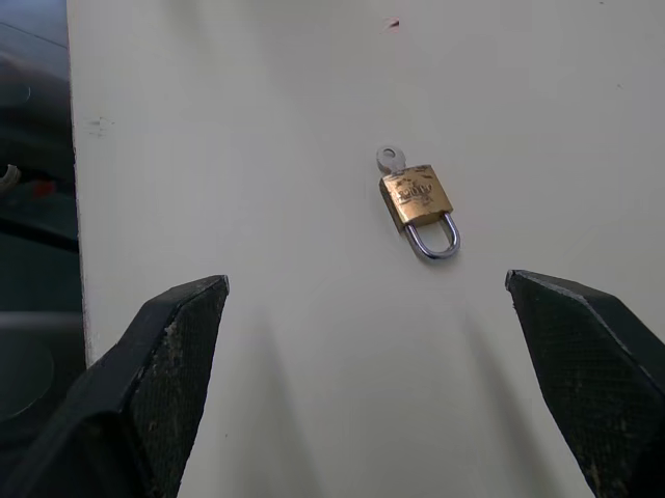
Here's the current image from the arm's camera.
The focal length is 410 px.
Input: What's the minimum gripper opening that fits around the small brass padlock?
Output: 2.4 centimetres
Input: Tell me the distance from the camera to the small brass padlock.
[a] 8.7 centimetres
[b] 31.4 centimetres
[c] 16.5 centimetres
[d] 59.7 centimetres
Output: c
